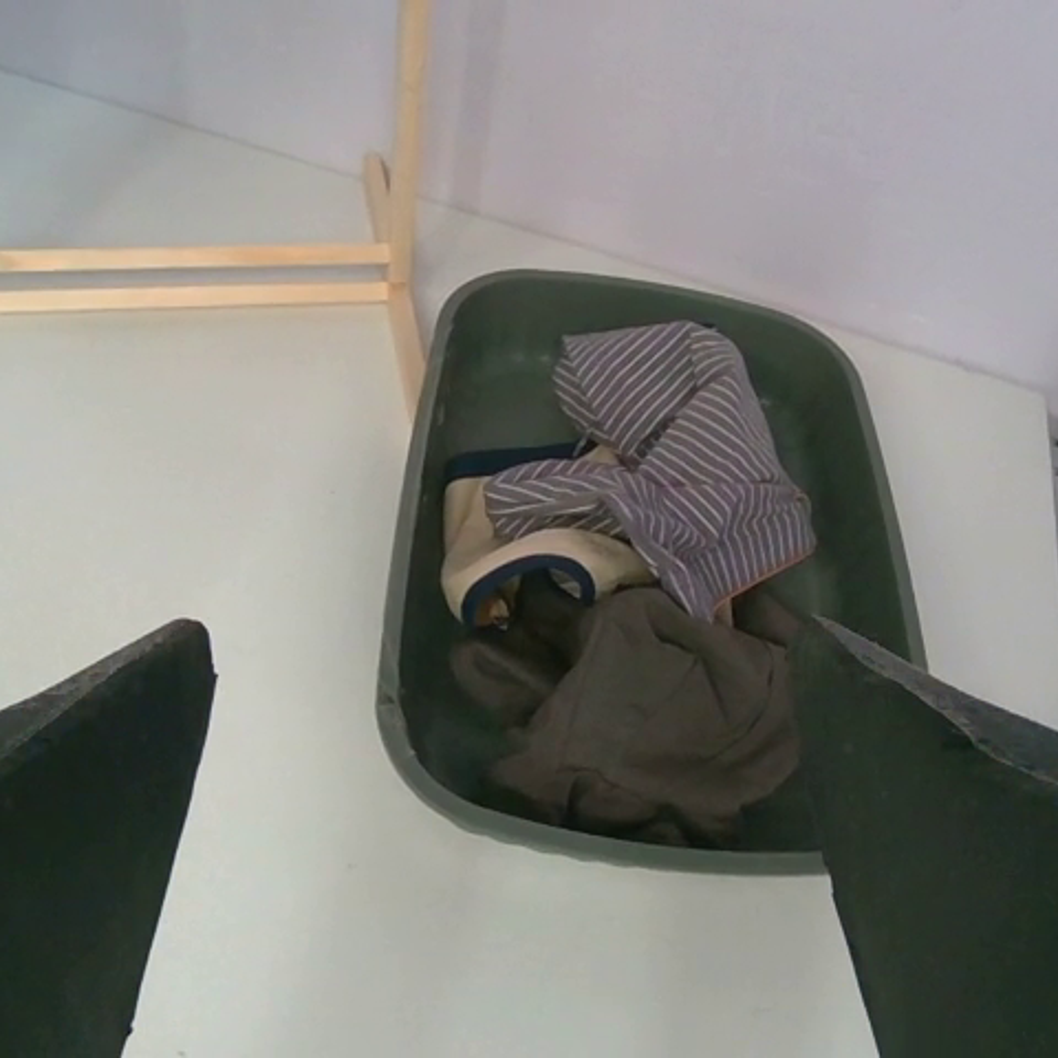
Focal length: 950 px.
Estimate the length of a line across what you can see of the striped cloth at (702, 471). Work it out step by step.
Physical size ≈ 14.5 cm
Edge pixels: (566, 416), (807, 514)
Apparent size = √((807 − 566)² + (514 − 416)²) = 260 px
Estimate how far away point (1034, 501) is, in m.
0.602
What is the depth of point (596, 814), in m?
0.410
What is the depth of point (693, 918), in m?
0.418
